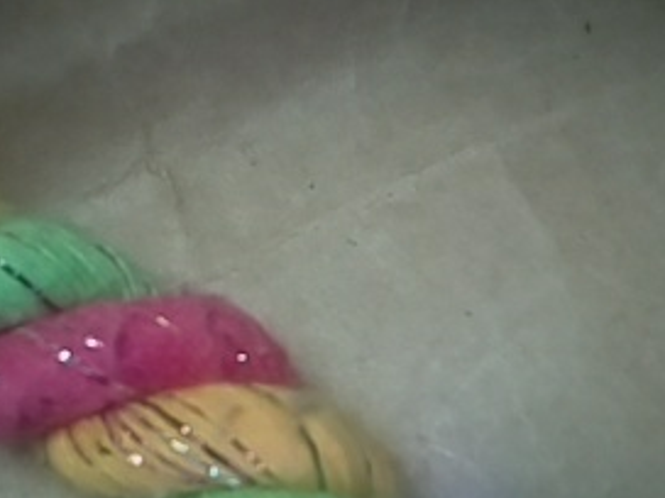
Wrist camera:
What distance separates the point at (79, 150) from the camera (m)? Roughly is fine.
0.07 m.
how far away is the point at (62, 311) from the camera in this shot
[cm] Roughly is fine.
Roughly 7 cm from the viewpoint.
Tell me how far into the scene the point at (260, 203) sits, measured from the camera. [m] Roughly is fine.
0.07 m from the camera.
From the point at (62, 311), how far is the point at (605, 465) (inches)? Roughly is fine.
About 2 in, straight-line.
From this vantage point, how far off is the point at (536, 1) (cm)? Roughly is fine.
The depth is 8 cm.
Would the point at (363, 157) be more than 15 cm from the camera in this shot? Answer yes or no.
no
